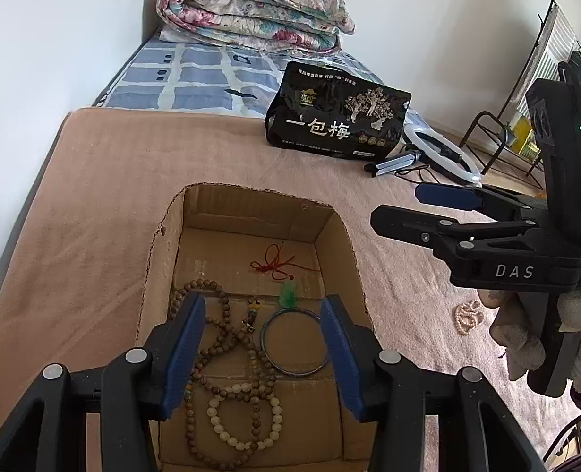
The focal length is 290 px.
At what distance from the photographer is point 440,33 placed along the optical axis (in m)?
1.368

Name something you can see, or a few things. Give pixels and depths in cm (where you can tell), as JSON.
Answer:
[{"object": "pearl bracelet", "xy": [468, 313]}, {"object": "cardboard box", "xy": [161, 287], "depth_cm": 22.3}]

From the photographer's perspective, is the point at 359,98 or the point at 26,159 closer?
the point at 26,159

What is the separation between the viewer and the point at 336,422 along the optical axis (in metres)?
0.218

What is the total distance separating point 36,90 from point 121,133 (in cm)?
15.8

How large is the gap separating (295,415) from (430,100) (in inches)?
86.18

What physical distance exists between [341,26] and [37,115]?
1046 mm

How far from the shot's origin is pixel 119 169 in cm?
32.9

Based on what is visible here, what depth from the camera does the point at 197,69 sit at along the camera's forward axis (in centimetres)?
65.8

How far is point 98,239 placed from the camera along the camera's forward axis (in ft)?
0.852

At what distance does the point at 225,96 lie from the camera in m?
0.566

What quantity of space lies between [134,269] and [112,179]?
14.2cm

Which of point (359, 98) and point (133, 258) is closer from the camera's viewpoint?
point (133, 258)

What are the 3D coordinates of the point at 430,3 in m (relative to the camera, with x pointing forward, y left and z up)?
(1.196, -0.911, 1.391)

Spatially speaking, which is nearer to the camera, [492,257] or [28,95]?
[492,257]

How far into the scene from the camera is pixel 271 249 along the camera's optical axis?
1.050ft

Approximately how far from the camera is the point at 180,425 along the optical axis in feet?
0.587

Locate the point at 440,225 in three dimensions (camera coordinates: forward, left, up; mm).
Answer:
(140, -80, 5)
